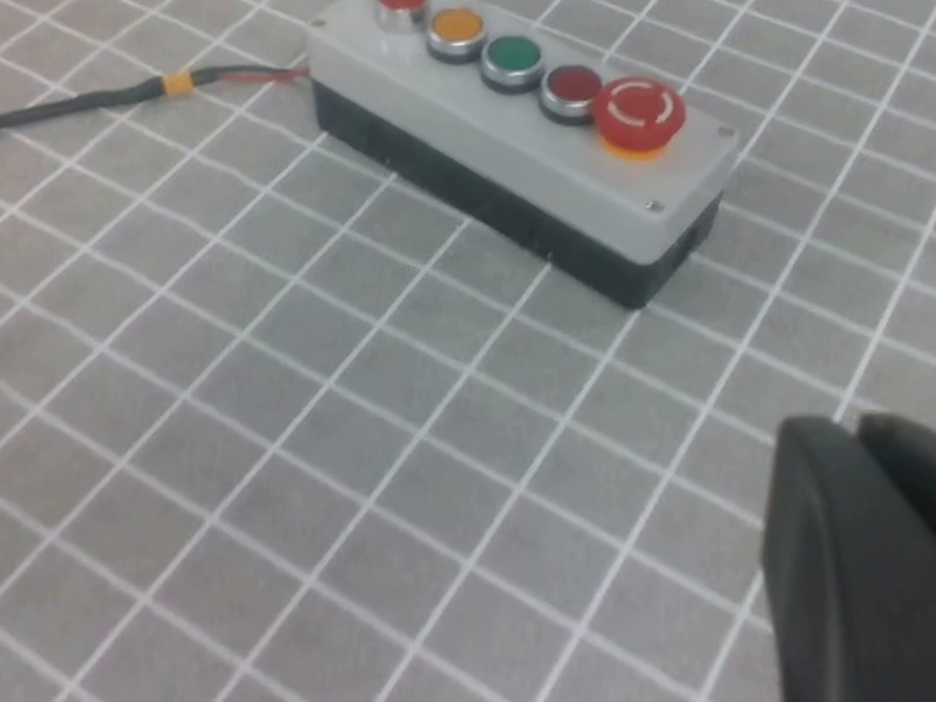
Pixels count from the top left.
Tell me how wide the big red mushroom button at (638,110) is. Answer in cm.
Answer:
3.7
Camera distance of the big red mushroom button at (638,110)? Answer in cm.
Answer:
44.8
